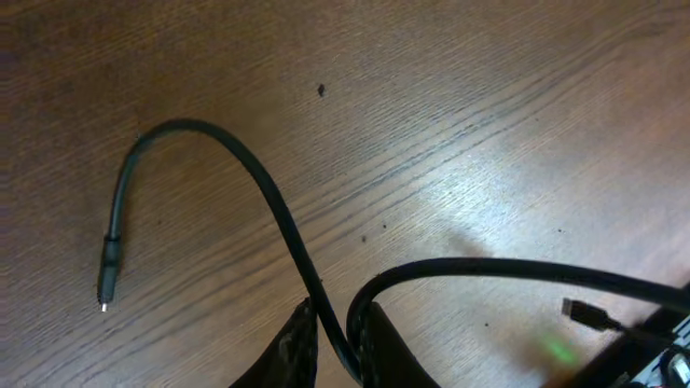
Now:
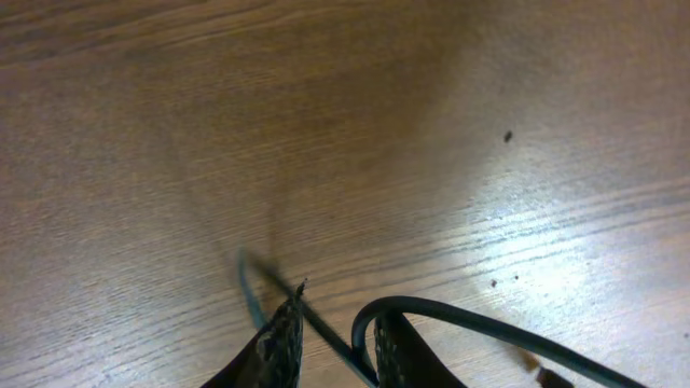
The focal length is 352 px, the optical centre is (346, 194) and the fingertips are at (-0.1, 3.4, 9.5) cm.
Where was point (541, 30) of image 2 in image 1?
out of view
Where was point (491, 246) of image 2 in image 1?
[347, 203]
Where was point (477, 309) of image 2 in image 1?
[357, 269]
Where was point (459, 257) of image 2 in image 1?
[318, 223]
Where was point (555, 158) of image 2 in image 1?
[380, 100]
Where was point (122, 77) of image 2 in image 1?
out of view
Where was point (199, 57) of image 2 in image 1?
out of view
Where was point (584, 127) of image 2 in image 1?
[398, 61]
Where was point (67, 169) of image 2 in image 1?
out of view
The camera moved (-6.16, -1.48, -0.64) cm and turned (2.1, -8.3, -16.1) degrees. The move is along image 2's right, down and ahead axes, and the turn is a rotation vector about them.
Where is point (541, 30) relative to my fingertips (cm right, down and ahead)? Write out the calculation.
In image 1: out of view, so can't triangulate
Depth by eye ≈ 18.0 cm
Right of the camera ≈ 10.2 cm
Down from the camera ≈ -8.5 cm
Offset = (right, down, depth) − fingertips = (10.2, -8.5, 18.0) − (-0.1, 3.4, 9.5) = (10.3, -11.9, 8.5) cm
Would the fingertips close on that exact spot? no
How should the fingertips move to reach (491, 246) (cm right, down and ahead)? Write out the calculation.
In image 1: (347, 203)
Lens distortion: small
Corrected for the turn = (347, 203) rotated by (-2.1, 8.3, 16.1) degrees = (393, 223)
Shift in x = 393 − 491 = -98 px
Pixels from centre = 393 − 346 = 47 px
Depth = (focal length × move right − pixels from centre × move ahead) ÷ shift = (352 × (-6.16) − 47 × (-0.64)) ÷ (-98) = (-2168.32 − (-30.08)) ÷ (-98) = -2138.24 ÷ (-98) = 21.8 cm
Right of the camera = (x − centre x) × depth ÷ focal length = (491 − 346) × 21.8 ÷ 352 = 9.0 cm
Down from the camera = (y − centre y) × depth ÷ focal length = (246 − 194) × 21.8 ÷ 352 = 3.2 cm
Offset = (right, down, depth) − fingertips = (9.0, 3.2, 21.8) − (-0.1, 3.4, 9.5) = (9.1, -0.2, 12.3) cm
Would the fingertips close on that exact spot? no
